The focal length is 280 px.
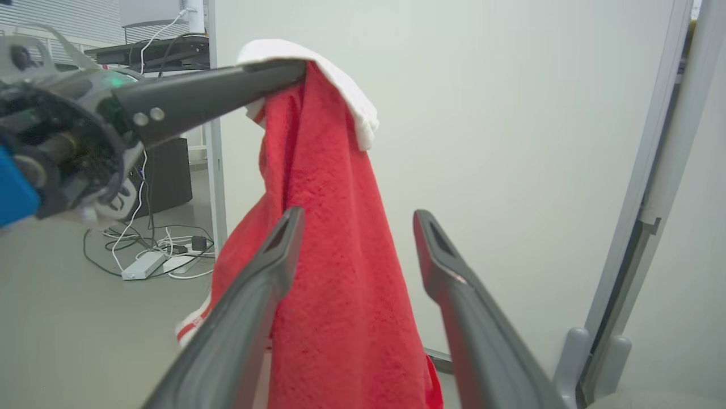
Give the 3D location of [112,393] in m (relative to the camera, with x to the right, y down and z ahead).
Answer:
(-0.583, 0.451, 0.613)

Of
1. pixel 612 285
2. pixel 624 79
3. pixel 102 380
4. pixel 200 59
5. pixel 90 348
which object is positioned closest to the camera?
pixel 624 79

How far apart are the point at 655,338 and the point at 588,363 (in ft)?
0.46

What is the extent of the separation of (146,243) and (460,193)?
4.881 ft

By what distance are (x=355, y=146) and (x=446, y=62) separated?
50.6cm

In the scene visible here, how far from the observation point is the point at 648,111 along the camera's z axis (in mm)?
451

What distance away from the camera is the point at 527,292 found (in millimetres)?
595

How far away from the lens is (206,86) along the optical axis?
0.345ft

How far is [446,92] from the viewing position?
559 mm

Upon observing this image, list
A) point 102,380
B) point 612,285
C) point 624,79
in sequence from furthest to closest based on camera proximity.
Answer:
point 102,380 → point 612,285 → point 624,79

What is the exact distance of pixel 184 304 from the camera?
37.19 inches

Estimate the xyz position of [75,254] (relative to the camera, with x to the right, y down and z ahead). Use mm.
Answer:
(-1314, 238, 1218)

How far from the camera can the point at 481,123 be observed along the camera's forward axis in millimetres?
550

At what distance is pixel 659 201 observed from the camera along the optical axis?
475mm

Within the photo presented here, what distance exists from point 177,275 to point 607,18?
58.12 inches

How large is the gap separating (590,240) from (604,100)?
26.3cm

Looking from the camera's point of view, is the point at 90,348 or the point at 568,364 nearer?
the point at 568,364

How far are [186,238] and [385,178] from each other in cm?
128.2

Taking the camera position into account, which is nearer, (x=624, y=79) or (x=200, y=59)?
(x=624, y=79)

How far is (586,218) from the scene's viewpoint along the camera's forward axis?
0.52 meters

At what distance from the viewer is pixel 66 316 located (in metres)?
0.84

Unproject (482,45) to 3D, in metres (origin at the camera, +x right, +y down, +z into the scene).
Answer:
(0.232, -0.300, 0.517)

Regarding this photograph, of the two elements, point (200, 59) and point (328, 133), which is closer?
point (328, 133)
